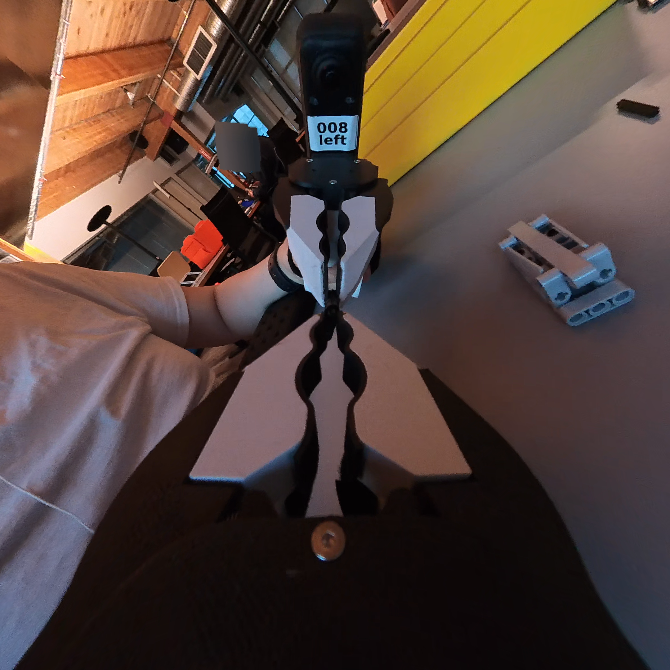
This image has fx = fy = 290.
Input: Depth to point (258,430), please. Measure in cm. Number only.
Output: 7
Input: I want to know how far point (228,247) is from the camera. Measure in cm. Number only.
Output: 259
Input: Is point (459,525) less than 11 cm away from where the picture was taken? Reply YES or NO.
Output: YES.
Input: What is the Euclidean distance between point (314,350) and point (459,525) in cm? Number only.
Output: 7
